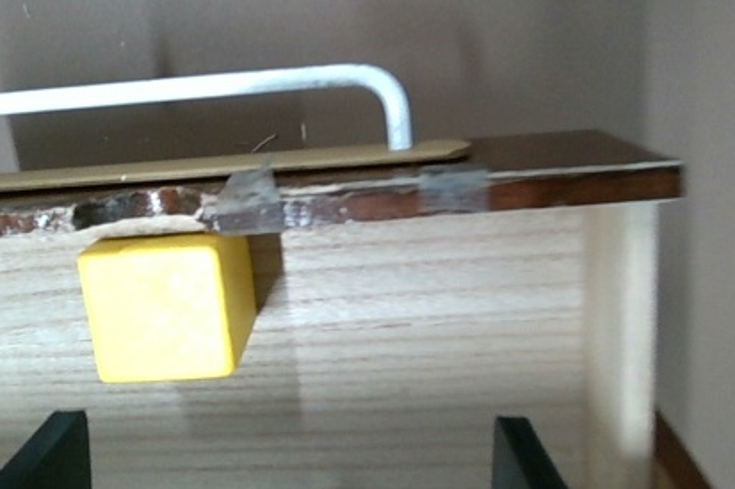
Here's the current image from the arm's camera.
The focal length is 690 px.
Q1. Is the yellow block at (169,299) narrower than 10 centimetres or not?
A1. Yes

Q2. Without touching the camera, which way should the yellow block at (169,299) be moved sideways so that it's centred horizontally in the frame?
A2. Right

